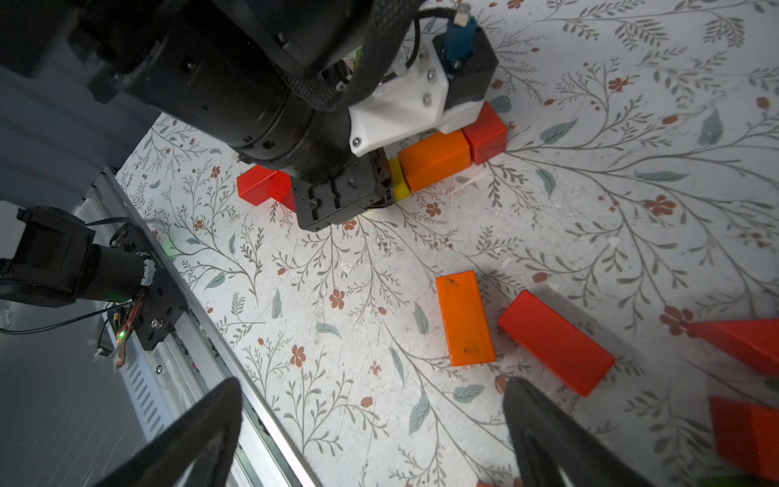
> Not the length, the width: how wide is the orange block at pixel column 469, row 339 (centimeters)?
2.9 cm or so.
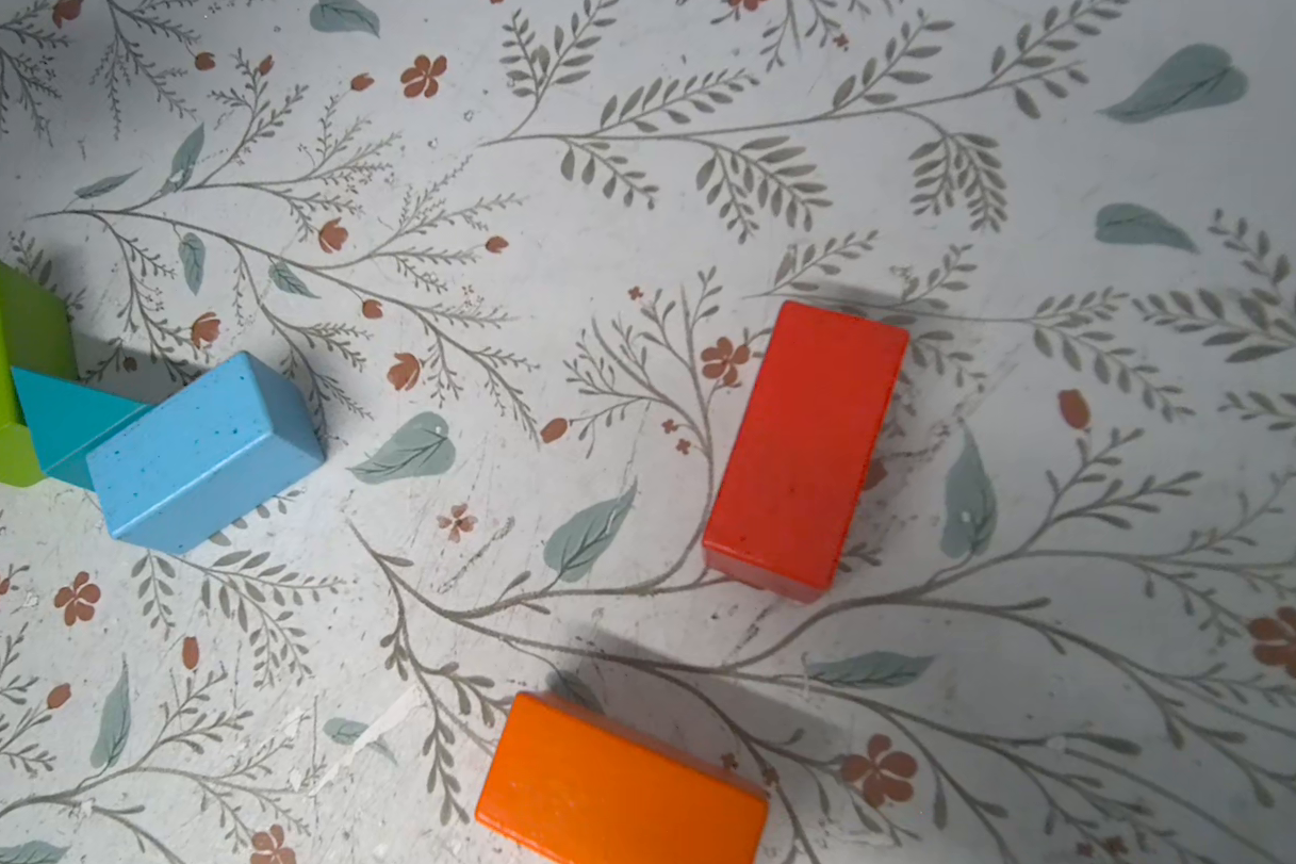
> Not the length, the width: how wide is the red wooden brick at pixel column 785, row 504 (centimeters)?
2.9 cm or so.
